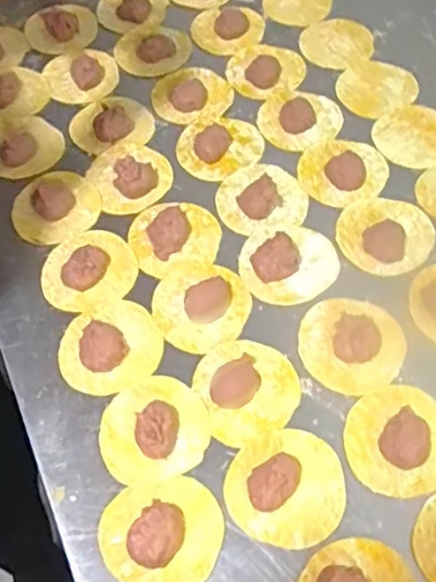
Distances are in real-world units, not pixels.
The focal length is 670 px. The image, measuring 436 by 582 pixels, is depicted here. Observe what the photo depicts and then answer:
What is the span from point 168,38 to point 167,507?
0.505 metres

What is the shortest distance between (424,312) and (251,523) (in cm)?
21.6

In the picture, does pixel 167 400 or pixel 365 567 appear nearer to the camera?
pixel 365 567

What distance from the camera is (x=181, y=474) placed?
1.609 ft

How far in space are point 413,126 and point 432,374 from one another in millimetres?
272

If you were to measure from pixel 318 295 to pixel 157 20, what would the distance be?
39.9cm

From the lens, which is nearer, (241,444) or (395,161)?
(241,444)

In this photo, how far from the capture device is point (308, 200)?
2.031 feet

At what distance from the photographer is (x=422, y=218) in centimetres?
60.0

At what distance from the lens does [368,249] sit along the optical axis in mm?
579

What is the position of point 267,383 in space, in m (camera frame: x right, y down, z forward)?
(0.038, 0.071, 0.520)

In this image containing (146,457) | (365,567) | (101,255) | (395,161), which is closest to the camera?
(365,567)

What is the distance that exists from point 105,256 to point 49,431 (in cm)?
15.8

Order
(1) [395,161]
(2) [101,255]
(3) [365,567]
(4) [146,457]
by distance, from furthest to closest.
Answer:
(1) [395,161] > (2) [101,255] > (4) [146,457] > (3) [365,567]

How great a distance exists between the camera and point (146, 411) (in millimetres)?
494

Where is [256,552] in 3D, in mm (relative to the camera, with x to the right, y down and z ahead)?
(26, 175, 458)

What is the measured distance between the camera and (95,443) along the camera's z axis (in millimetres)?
504

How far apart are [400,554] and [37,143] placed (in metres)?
0.487

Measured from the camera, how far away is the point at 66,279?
575 mm

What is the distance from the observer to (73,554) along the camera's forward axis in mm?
467

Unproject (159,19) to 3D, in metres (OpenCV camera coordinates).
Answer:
(-0.067, -0.310, 0.758)

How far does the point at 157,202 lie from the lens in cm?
61.7

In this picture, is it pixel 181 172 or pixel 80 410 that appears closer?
pixel 80 410
